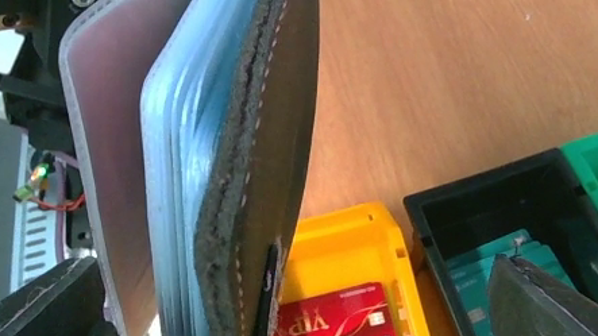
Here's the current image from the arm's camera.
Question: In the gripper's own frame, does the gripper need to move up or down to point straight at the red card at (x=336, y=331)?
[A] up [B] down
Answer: B

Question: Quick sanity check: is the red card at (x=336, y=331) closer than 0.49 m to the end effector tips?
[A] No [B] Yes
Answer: B

